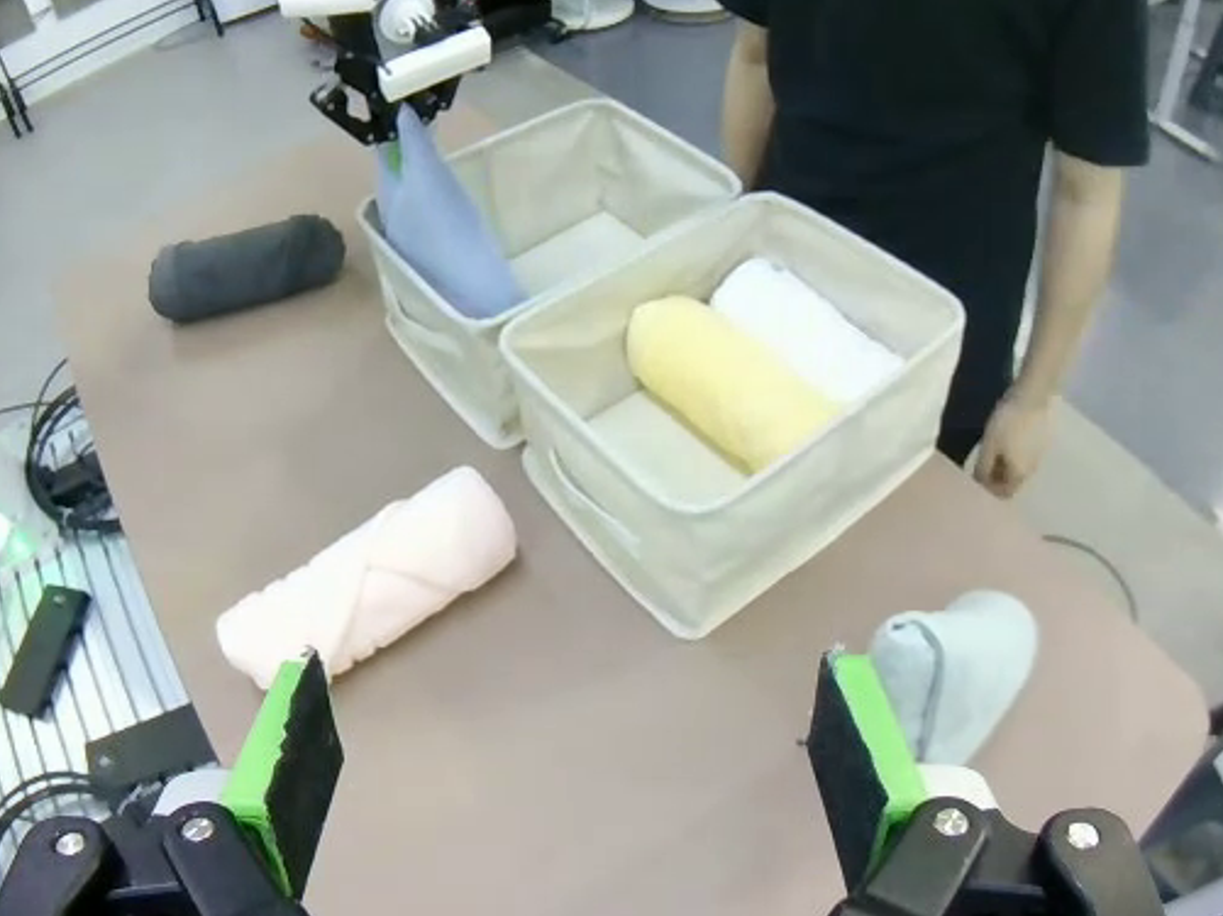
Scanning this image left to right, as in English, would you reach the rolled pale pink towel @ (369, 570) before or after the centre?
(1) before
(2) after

(1) before

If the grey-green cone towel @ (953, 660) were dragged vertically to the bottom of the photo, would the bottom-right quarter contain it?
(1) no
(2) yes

(2) yes

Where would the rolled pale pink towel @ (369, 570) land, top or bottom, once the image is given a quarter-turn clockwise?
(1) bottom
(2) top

(2) top

